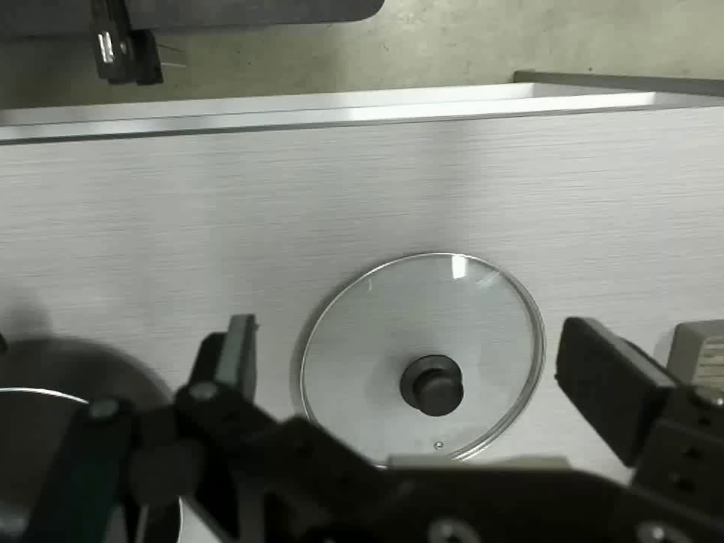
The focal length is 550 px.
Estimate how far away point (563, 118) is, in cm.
48.6
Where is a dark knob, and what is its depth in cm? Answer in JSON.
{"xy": [437, 387], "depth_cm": 50.4}
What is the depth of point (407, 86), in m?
1.47
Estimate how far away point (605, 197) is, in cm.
51.8
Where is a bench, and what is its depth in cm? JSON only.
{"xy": [285, 196], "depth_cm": 48.1}
